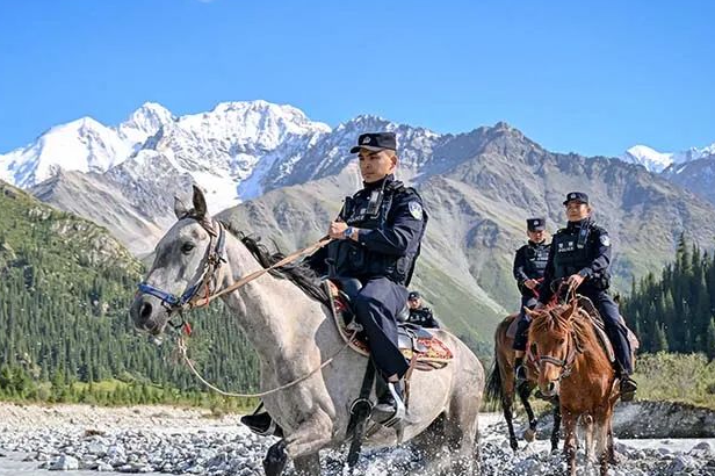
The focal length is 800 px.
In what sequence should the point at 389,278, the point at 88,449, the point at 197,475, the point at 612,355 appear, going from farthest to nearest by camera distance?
1. the point at 88,449
2. the point at 197,475
3. the point at 612,355
4. the point at 389,278

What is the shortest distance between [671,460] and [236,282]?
1175cm

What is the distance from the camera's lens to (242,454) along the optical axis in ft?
71.9

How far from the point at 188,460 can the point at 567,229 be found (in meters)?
12.7

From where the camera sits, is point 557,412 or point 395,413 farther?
point 557,412

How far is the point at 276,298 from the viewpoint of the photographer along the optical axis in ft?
28.4

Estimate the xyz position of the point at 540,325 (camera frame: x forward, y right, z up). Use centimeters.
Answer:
(1347, 304, -147)

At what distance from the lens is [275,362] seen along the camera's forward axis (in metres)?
8.38

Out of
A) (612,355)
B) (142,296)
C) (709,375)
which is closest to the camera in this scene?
(142,296)

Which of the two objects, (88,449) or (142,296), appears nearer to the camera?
(142,296)

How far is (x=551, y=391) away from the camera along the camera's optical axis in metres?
12.9

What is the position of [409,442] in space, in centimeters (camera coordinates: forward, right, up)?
(1152, 75, -297)

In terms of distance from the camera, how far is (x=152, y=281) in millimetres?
7679

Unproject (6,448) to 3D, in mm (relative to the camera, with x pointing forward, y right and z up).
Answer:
(32468, -14636, -8777)

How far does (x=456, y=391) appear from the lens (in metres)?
10.7

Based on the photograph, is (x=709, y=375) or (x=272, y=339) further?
(x=709, y=375)

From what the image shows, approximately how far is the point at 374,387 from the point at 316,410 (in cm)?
87

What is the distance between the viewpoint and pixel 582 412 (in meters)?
13.6

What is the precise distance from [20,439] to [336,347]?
1455 inches

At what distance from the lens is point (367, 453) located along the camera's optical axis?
23.5 meters

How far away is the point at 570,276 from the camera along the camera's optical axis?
559 inches

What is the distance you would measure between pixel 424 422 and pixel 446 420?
1.02 m

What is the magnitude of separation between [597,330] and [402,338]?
20.0ft
